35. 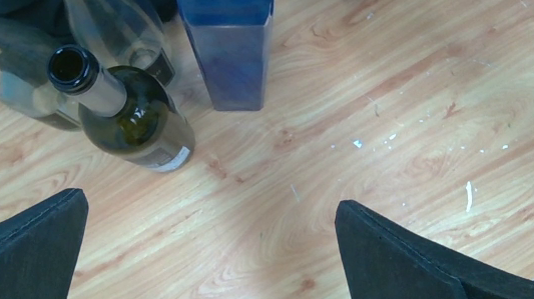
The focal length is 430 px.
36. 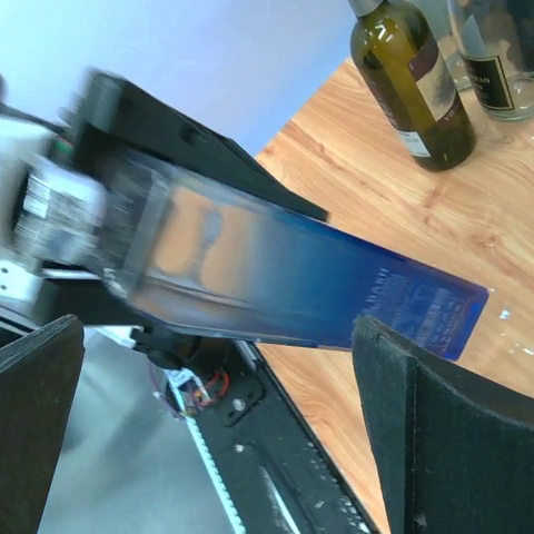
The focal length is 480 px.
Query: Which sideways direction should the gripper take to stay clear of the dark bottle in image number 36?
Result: left
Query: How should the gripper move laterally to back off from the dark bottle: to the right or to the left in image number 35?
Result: right
